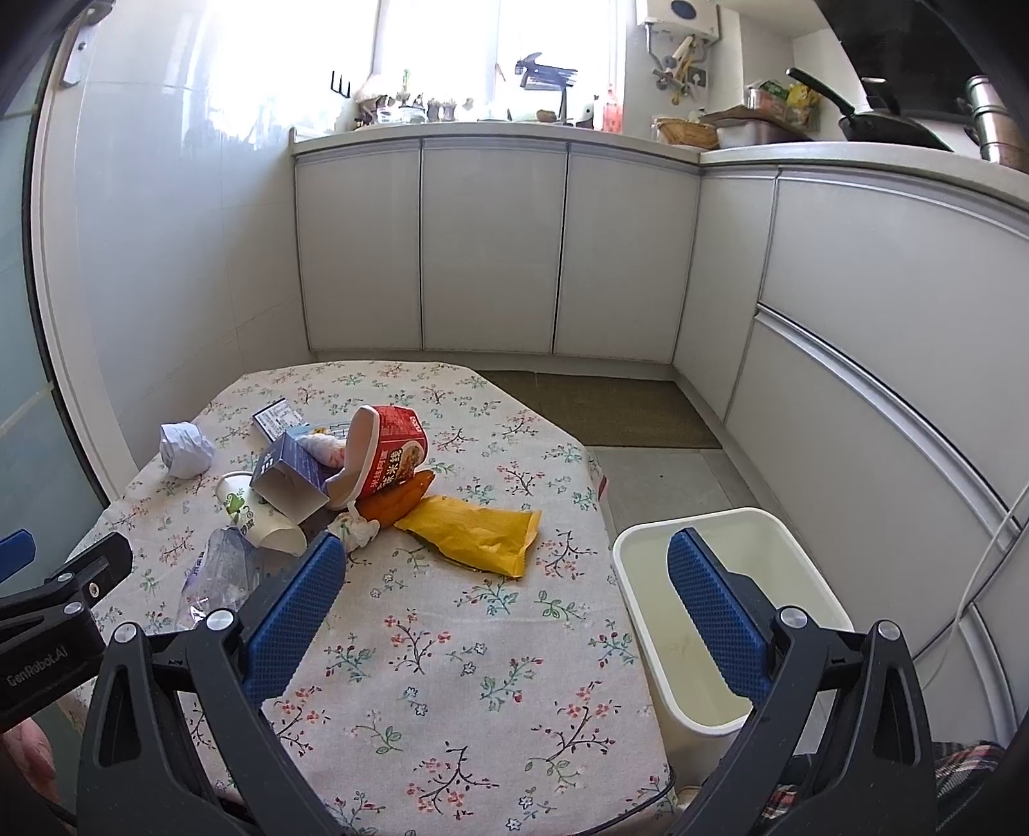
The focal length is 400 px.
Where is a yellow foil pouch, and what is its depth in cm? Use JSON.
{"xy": [473, 535], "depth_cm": 33.5}
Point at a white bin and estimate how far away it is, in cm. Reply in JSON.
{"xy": [745, 529], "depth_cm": 39.1}
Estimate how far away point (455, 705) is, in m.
0.218
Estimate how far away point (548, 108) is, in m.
1.097
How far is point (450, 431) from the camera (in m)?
0.505
